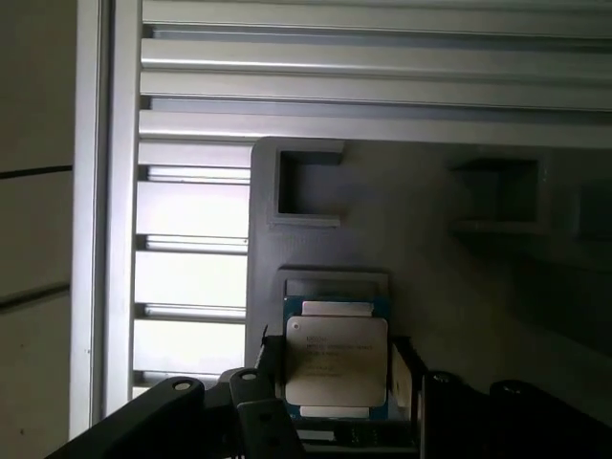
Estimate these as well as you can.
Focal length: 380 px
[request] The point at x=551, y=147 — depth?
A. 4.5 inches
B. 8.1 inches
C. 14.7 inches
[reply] B. 8.1 inches
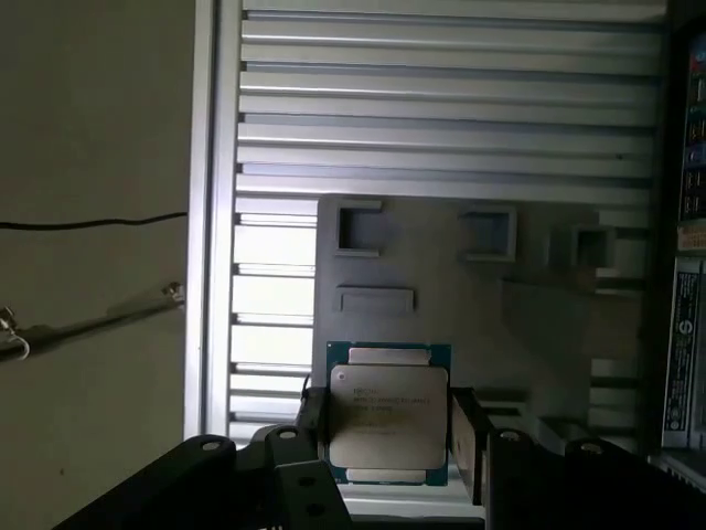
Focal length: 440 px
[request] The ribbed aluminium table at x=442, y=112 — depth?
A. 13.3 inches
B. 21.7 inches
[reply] A. 13.3 inches
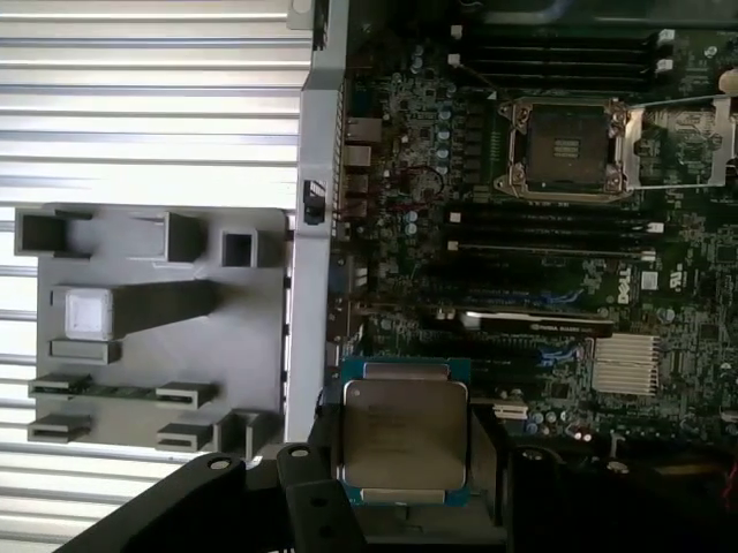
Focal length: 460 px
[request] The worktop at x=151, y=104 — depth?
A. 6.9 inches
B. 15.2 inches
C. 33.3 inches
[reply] B. 15.2 inches
